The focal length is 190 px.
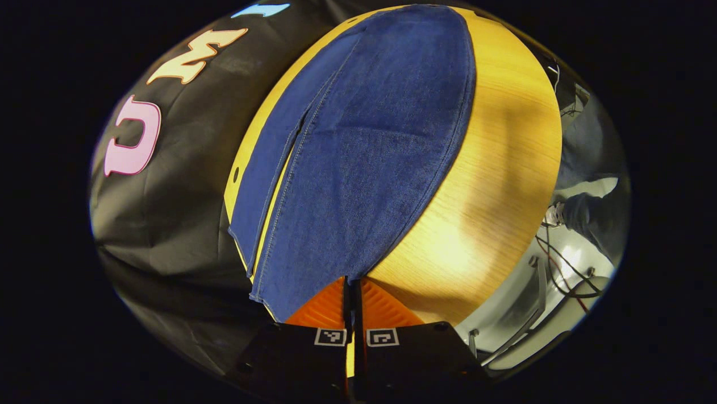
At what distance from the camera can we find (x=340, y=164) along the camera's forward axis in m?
0.18

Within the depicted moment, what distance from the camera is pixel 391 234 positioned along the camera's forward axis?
131mm

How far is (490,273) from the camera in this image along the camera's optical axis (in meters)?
0.08

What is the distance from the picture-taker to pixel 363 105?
0.17m

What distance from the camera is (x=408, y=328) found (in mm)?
62

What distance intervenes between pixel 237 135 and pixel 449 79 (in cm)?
69.8

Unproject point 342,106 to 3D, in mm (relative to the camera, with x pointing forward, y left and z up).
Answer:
(196, 19, 134)

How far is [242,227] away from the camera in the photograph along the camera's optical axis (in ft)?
1.11

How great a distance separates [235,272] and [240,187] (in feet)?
1.85

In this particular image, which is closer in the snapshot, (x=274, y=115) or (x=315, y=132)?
(x=315, y=132)

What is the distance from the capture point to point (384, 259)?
5.23 inches

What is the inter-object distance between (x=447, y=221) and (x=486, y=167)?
0.162 feet

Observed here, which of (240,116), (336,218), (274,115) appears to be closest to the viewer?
(336,218)

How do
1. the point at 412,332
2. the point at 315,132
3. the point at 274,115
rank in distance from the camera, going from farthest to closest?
the point at 274,115 → the point at 315,132 → the point at 412,332

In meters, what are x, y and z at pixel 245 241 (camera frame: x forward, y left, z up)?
(0.319, 0.237, -0.092)

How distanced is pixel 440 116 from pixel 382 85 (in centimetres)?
9.2

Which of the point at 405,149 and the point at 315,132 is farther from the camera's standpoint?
the point at 315,132

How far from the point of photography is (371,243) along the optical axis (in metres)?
0.14

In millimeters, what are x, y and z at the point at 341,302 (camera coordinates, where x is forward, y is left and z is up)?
(96, 10, -70)

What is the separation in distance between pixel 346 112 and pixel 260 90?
0.59 metres

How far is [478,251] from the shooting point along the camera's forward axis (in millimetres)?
93

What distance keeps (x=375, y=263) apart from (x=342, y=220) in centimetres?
5.2
